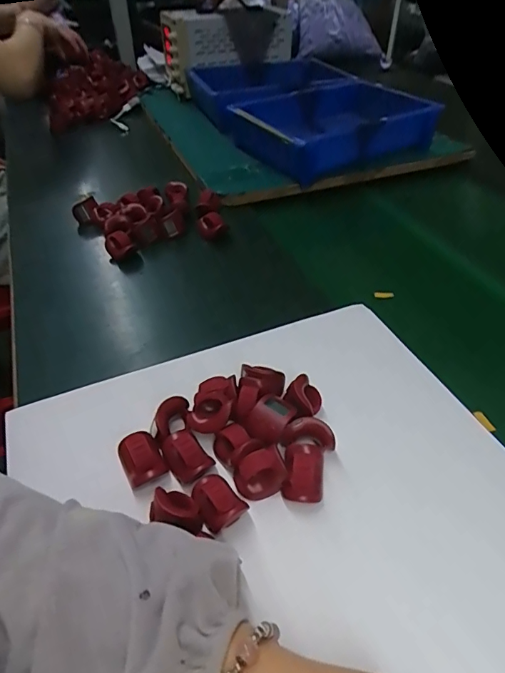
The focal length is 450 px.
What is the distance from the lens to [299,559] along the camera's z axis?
553mm

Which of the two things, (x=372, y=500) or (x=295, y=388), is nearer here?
(x=295, y=388)

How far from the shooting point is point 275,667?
0.213 metres

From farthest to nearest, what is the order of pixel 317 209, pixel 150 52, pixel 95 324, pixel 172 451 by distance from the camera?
1. pixel 150 52
2. pixel 317 209
3. pixel 95 324
4. pixel 172 451

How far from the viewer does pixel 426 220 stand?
2.298 ft

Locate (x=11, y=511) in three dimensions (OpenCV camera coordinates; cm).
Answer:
(-13.6, 9.9, 25.7)

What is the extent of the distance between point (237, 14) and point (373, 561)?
3.270 ft

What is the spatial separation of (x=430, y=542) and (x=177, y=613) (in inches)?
17.19

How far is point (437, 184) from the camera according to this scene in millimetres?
730

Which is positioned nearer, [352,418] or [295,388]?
[295,388]

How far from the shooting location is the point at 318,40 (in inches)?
50.43

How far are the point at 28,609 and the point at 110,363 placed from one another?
0.244m

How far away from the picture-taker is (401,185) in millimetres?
721

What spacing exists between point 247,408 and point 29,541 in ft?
0.573

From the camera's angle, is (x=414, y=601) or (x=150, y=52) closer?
(x=414, y=601)

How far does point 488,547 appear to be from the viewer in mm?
540

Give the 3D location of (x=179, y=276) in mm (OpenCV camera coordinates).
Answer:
(-89, -72, 550)

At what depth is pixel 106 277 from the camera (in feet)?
1.791

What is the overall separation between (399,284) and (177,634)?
0.627 meters

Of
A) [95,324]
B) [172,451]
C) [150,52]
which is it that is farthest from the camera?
[150,52]

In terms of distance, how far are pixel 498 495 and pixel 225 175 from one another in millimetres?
575

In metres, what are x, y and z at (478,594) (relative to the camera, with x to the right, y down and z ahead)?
(0.264, 0.301, 0.529)

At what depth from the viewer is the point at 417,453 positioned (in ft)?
1.838
